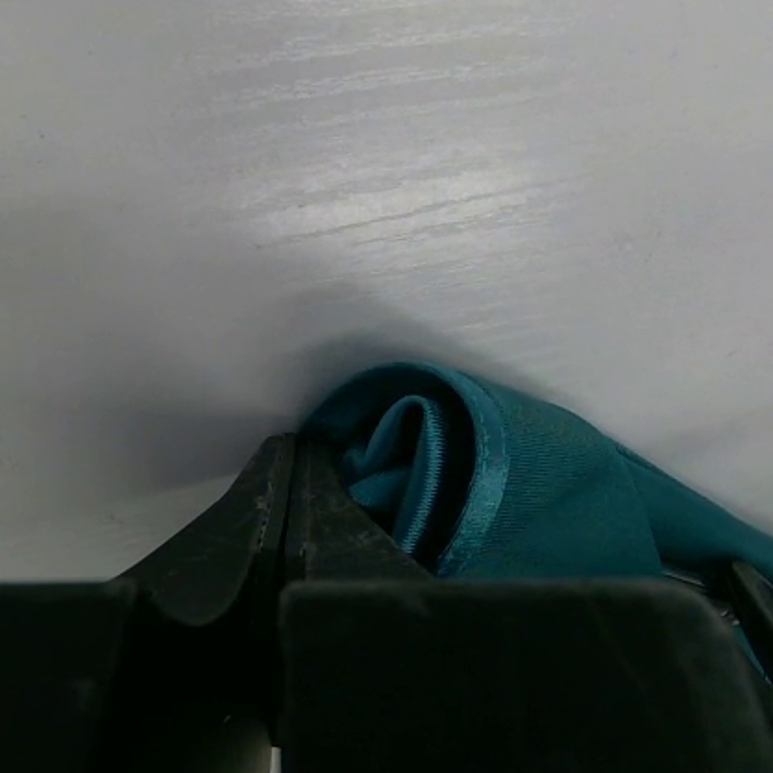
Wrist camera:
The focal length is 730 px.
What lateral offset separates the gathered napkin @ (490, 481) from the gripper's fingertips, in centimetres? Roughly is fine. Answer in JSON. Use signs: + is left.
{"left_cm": -4}
